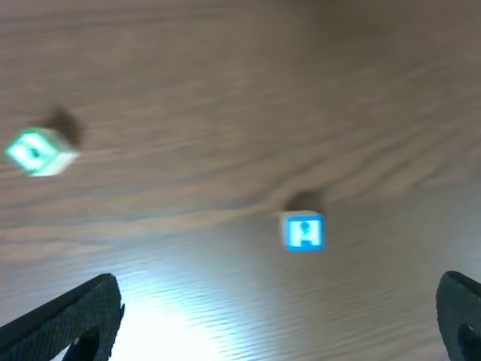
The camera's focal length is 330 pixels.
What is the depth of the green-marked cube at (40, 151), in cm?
25.7
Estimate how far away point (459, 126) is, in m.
0.32
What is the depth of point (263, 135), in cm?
30.3
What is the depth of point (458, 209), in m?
0.33
